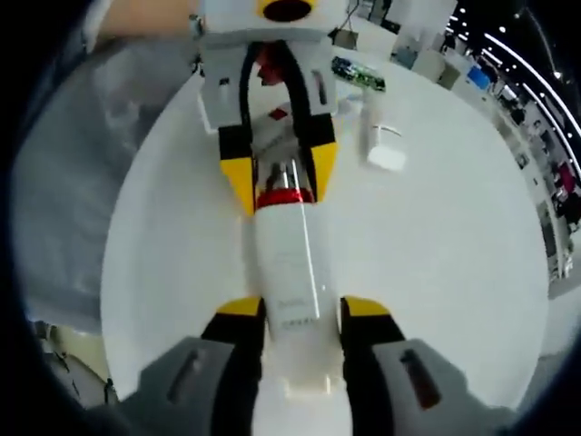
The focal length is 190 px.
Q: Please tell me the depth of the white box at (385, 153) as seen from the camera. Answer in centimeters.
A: 16.7 cm
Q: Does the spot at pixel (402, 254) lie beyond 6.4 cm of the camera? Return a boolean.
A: True
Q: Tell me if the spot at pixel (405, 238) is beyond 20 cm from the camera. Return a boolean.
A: False
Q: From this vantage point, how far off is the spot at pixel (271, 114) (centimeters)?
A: 15.9 cm
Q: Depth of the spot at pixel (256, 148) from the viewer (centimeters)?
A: 14.8 cm
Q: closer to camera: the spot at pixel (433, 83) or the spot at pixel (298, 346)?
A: The spot at pixel (298, 346)
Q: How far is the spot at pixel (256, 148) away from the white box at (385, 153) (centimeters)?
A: 12.1 cm
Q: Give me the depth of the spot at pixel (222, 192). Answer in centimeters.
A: 15.4 cm
